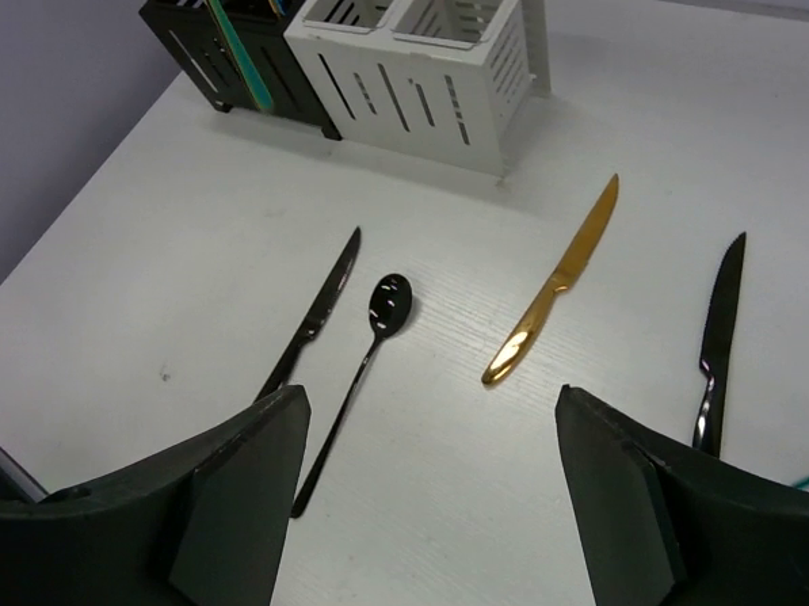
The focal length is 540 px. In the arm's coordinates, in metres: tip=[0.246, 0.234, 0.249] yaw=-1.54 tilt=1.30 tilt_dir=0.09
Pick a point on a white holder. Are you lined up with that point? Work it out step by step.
White holder: pixel (408, 82)
Going straight down, the gripper lands at: (520, 504)
Error right in the picture: about -0.054 m
Error up in the picture: about 0.310 m
Picture right, in the arm's axes = (cos(yaw), sin(yaw)) = (cos(-1.54), sin(-1.54)) = (0.031, -1.000)
Picture up, in the arm's axes = (-sin(yaw), cos(yaw)) = (1.000, 0.031)
Move = error right * picture right + error up * picture up = -0.054 * (0.031, -1.000) + 0.310 * (1.000, 0.031) = (0.308, 0.064) m
Goal = tip + move = (0.246, 0.234) + (0.308, 0.064) = (0.554, 0.298) m
Length of the move = sqrt(0.308^2 + 0.064^2) = 0.315 m
Lined up (within 0.02 m)? 0.315 >= 0.02, so no
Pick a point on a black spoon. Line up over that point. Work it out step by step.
Black spoon: pixel (390, 303)
Going straight down, the gripper lands at: (520, 504)
Error right in the picture: about -0.092 m
Error up in the picture: about 0.158 m
Picture right, in the arm's axes = (cos(yaw), sin(yaw)) = (cos(-1.54), sin(-1.54)) = (0.031, -1.000)
Picture up, in the arm's axes = (-sin(yaw), cos(yaw)) = (1.000, 0.031)
Move = error right * picture right + error up * picture up = -0.092 * (0.031, -1.000) + 0.158 * (1.000, 0.031) = (0.155, 0.097) m
Goal = tip + move = (0.246, 0.234) + (0.155, 0.097) = (0.401, 0.331) m
Length of the move = sqrt(0.155^2 + 0.097^2) = 0.183 m
Lined up before moving (within 0.02 m)? 0.183 >= 0.02, so no
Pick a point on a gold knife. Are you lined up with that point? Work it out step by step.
Gold knife: pixel (556, 278)
Going straight down, the gripper lands at: (520, 504)
Error right in the picture: about 0.041 m
Error up in the picture: about 0.171 m
Picture right, in the arm's axes = (cos(yaw), sin(yaw)) = (cos(-1.54), sin(-1.54)) = (0.031, -1.000)
Picture up, in the arm's axes = (-sin(yaw), cos(yaw)) = (1.000, 0.031)
Move = error right * picture right + error up * picture up = 0.041 * (0.031, -1.000) + 0.171 * (1.000, 0.031) = (0.172, -0.036) m
Goal = tip + move = (0.246, 0.234) + (0.172, -0.036) = (0.418, 0.198) m
Length of the move = sqrt(0.172^2 + (-0.036)^2) = 0.176 m
Lined up (within 0.02 m)? 0.176 >= 0.02, so no
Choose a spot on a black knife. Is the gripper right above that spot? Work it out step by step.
Black knife: pixel (315, 319)
Going straight down, the gripper lands at: (520, 504)
Error right in the picture: about -0.167 m
Error up in the picture: about 0.160 m
Picture right, in the arm's axes = (cos(yaw), sin(yaw)) = (cos(-1.54), sin(-1.54)) = (0.031, -1.000)
Picture up, in the arm's axes = (-sin(yaw), cos(yaw)) = (1.000, 0.031)
Move = error right * picture right + error up * picture up = -0.167 * (0.031, -1.000) + 0.160 * (1.000, 0.031) = (0.155, 0.172) m
Goal = tip + move = (0.246, 0.234) + (0.155, 0.172) = (0.401, 0.406) m
Length of the move = sqrt(0.155^2 + 0.172^2) = 0.232 m
Lined up (within 0.02 m)? 0.232 >= 0.02, so no
